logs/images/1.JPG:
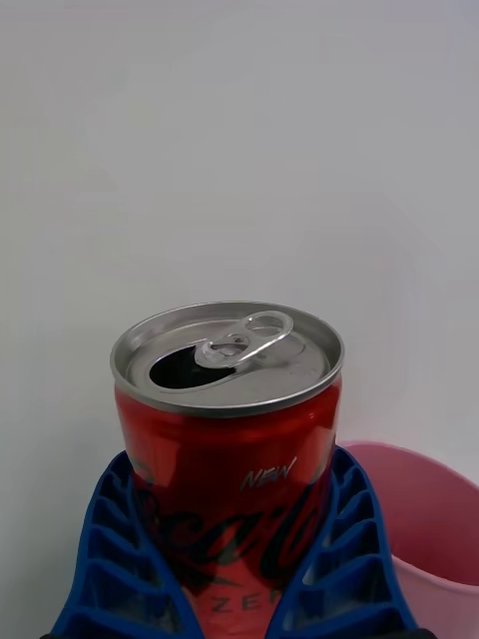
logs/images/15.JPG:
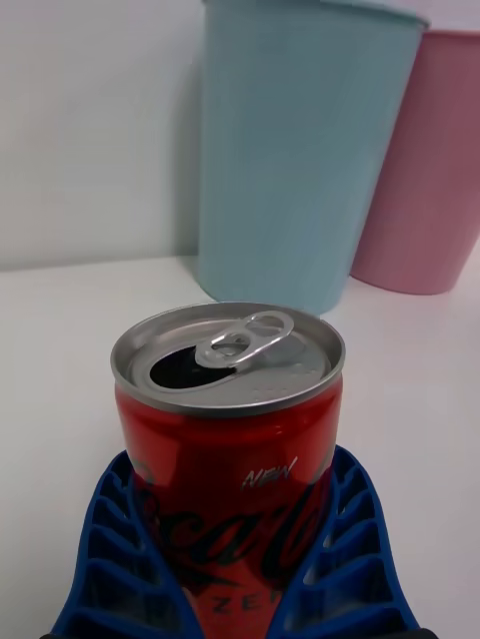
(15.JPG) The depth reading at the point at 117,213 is 386 mm.
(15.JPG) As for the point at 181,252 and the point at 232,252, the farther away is the point at 181,252.
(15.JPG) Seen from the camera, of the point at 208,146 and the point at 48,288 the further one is the point at 48,288.
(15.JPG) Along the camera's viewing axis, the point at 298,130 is 259 mm out.
